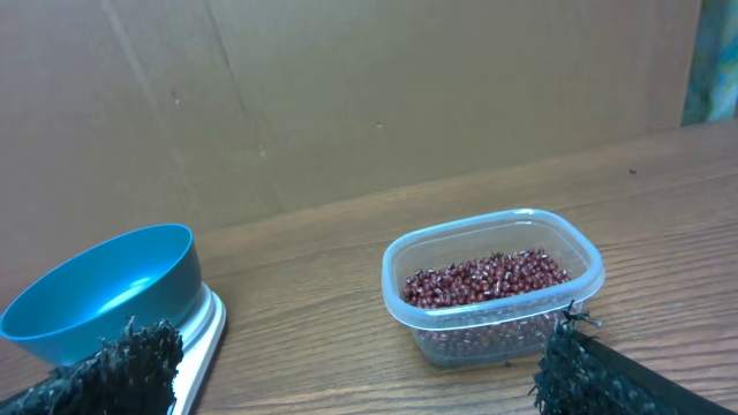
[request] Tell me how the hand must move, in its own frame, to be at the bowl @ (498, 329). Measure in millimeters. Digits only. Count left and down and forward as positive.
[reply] [-92, +116, +130]
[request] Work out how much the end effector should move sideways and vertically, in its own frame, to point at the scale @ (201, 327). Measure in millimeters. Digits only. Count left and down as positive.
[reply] [+162, +188]
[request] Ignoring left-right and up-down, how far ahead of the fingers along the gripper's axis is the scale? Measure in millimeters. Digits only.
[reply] 208
